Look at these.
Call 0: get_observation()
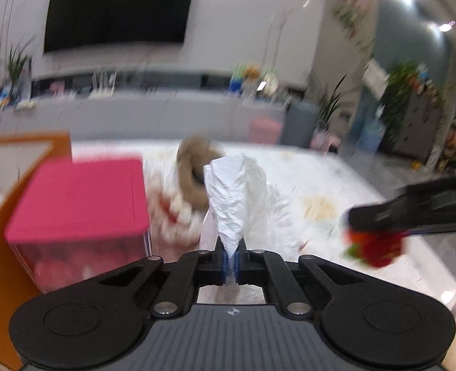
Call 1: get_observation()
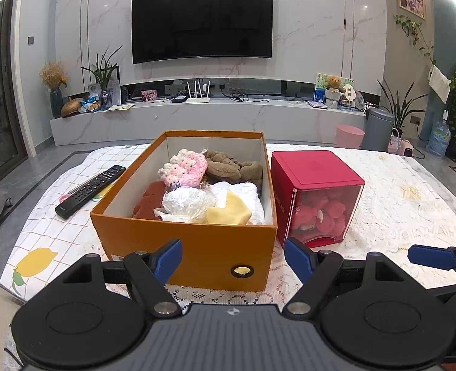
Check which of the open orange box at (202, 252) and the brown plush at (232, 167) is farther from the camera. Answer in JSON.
{"answer": "brown plush"}
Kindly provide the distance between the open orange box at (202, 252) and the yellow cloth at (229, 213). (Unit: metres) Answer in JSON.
{"answer_m": 0.09}
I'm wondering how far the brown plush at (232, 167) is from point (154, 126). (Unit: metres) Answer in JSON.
{"answer_m": 1.65}
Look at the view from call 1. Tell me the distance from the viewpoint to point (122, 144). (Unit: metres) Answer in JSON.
{"answer_m": 1.85}
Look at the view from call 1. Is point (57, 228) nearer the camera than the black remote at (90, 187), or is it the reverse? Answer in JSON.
{"answer": "point (57, 228)"}
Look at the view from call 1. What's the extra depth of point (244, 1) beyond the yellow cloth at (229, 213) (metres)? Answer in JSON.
{"answer_m": 1.05}
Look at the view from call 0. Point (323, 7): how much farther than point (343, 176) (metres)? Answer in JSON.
{"answer_m": 0.91}
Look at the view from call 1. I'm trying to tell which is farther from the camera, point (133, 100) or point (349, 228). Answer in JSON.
{"answer": "point (133, 100)"}
